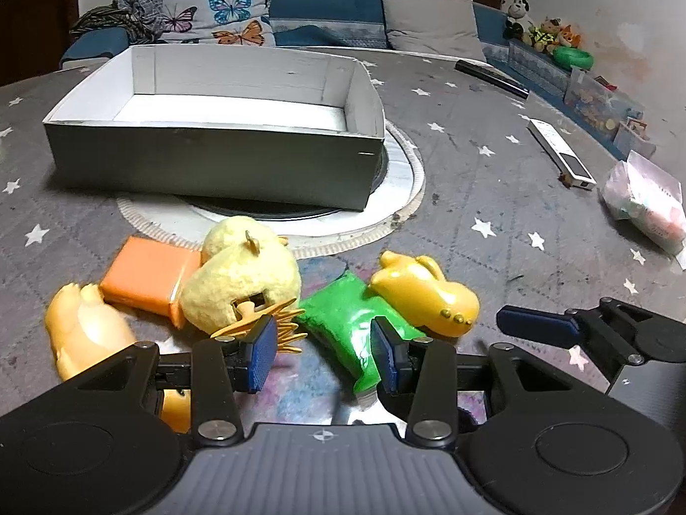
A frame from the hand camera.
Operator: Can you estimate how wide the yellow plush chick at pixel <414, 285> actually is?
A) 4 cm
B) 6 cm
Robot: A
Operator: Is the yellow plush chick at pixel <414, 285> farther from the camera than the container at pixel <169, 95>, or is it the other way around?
A) the yellow plush chick
B) the container
Robot: B
Operator: From where the camera stands, is the green packet or the black remote closer?
A) the green packet
B) the black remote
Robot: A
